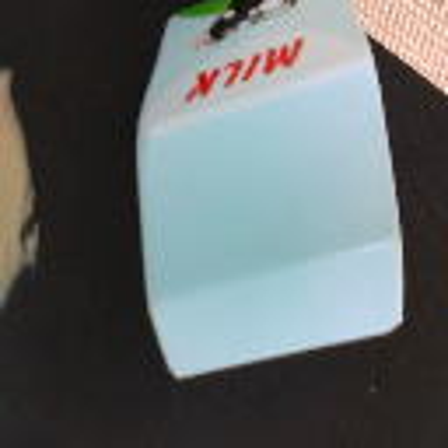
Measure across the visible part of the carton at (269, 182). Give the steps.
Actual size ≈ 4.7 cm
Edge pixels: (140, 201), (390, 165)
Apparent size = √((390 − 140)² + (201 − 165)²) = 253 px
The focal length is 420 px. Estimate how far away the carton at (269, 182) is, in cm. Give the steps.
Distance from the camera = focal length × actual size ÷ apparent size = 420 × 4.7 ÷ 253 = 7.8 cm
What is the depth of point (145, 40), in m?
0.128
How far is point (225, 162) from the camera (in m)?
0.081
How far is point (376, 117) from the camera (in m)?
0.074
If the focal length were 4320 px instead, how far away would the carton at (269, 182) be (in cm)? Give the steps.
Distance from the camera = focal length × actual size ÷ apparent size = 4320 × 4.7 ÷ 253 = 80.3 cm
